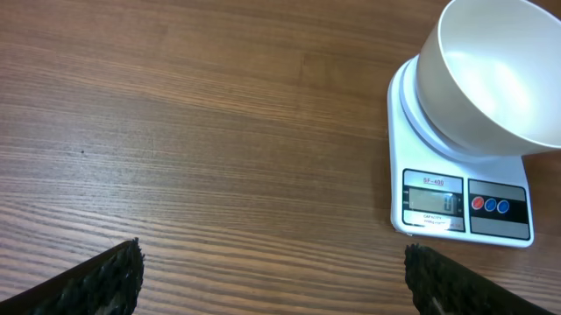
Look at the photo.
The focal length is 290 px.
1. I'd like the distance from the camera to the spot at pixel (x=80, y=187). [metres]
0.247 metres
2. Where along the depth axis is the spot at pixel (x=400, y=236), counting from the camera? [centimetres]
27.9 centimetres
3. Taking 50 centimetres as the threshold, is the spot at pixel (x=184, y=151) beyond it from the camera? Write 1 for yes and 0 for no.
0
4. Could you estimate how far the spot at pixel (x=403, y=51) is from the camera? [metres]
0.375 metres
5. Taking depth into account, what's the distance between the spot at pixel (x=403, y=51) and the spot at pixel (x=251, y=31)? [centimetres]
20.1 centimetres
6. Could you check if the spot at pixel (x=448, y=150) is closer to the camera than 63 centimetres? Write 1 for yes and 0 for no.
1
